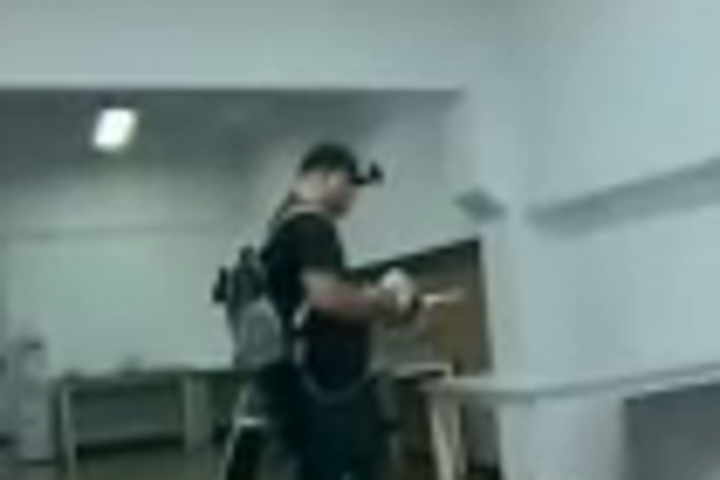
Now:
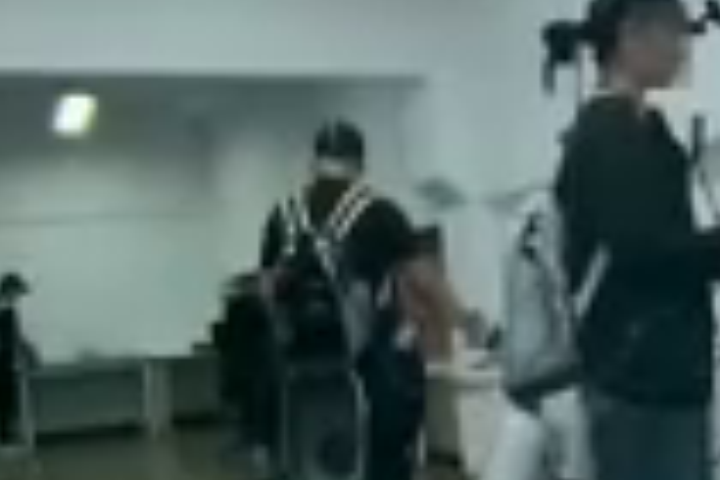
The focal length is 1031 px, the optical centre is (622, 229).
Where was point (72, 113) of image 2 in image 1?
[113, 127]
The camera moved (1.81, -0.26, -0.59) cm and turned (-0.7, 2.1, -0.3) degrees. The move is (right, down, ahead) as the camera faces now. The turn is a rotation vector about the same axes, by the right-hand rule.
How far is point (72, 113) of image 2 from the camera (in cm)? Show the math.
In image 1: (113, 127)
Lens distortion: too large to triangulate
Depth by eye ≈ 558.9 cm
